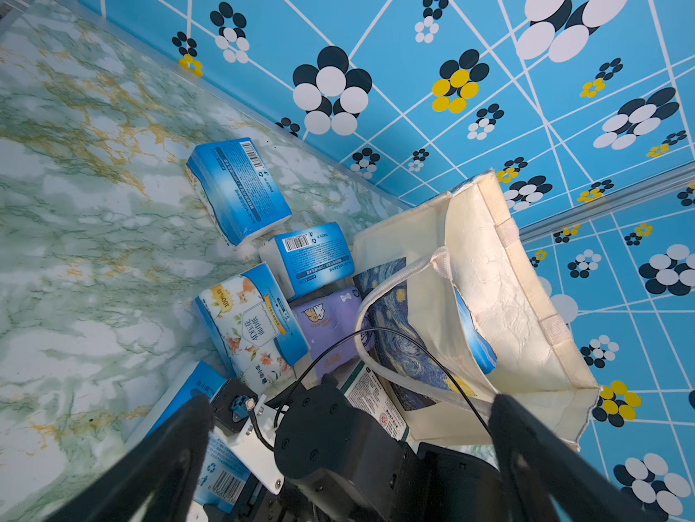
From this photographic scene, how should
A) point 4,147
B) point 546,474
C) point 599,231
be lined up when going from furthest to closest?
point 599,231 → point 4,147 → point 546,474

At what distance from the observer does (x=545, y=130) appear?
2.015 ft

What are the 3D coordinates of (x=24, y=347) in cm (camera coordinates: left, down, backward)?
(31.1, 7.8, -28.4)

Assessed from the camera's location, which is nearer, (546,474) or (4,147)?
(546,474)

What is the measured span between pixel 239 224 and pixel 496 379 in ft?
1.55

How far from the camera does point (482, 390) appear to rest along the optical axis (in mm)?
332

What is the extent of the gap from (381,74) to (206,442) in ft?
1.84

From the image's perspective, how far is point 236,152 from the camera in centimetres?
41.9

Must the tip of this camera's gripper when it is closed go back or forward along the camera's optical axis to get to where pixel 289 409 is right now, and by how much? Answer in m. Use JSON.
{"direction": "forward", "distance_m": 0.132}

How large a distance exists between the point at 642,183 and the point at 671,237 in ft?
0.48

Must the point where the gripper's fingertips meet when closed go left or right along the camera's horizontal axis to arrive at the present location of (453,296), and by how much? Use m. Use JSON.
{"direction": "right", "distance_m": 0.118}

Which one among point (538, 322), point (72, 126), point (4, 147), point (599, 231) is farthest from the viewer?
point (599, 231)

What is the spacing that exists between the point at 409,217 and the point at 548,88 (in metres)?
0.39

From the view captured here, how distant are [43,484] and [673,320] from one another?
3.499 feet

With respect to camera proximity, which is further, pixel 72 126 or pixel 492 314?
pixel 492 314

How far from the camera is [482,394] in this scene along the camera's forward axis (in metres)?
0.34

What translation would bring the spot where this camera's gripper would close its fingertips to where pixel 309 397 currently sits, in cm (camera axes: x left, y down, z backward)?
(2.9, 5.2, -13.1)

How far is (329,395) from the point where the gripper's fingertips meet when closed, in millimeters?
131

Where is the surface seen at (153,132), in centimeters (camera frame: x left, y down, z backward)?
(28.5, -17.8, -41.8)

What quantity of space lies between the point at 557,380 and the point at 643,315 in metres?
0.44

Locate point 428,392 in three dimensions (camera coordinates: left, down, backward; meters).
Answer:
(-0.107, 0.160, -0.392)

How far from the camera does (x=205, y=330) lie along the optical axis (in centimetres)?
39.2

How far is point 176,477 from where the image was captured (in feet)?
0.29

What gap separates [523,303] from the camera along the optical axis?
49.3 centimetres

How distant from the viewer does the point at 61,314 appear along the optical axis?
12.04 inches

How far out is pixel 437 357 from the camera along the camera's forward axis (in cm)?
35.5

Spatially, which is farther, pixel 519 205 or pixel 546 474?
pixel 519 205
